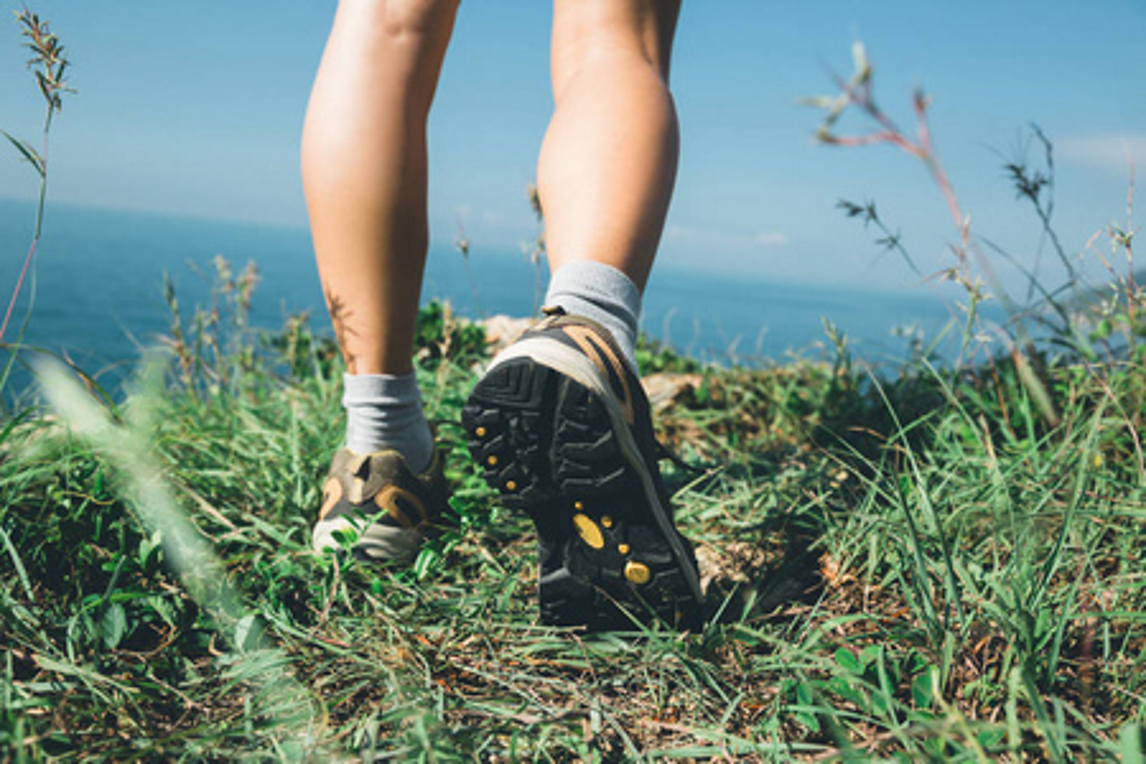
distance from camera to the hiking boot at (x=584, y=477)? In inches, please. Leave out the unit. 26.5
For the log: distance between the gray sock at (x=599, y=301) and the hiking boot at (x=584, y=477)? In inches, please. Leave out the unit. 6.0
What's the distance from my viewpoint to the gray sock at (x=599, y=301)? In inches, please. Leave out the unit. 28.9
